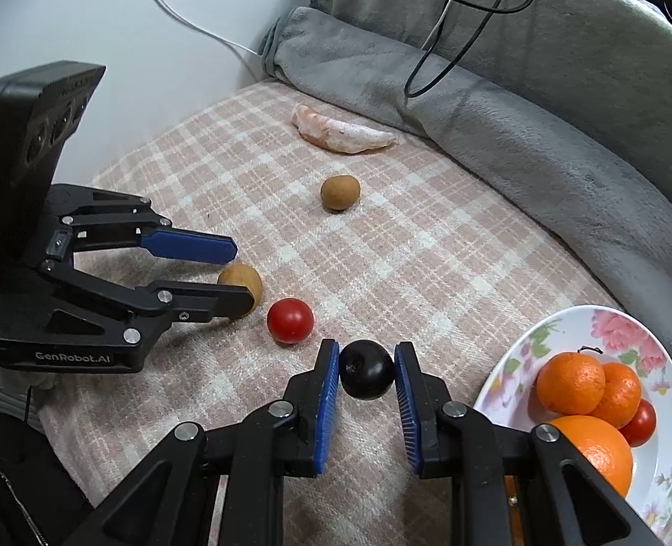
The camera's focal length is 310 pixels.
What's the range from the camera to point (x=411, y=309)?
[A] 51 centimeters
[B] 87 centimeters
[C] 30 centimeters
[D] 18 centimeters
[D]
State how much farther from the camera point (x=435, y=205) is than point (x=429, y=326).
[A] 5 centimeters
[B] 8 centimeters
[A]
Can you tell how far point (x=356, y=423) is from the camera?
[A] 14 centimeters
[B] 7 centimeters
[A]
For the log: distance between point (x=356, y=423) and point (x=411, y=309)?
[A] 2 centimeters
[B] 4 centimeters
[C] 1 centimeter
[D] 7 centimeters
[D]
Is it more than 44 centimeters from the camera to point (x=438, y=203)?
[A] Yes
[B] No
[B]
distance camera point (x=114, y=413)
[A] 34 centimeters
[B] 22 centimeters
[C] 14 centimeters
[C]
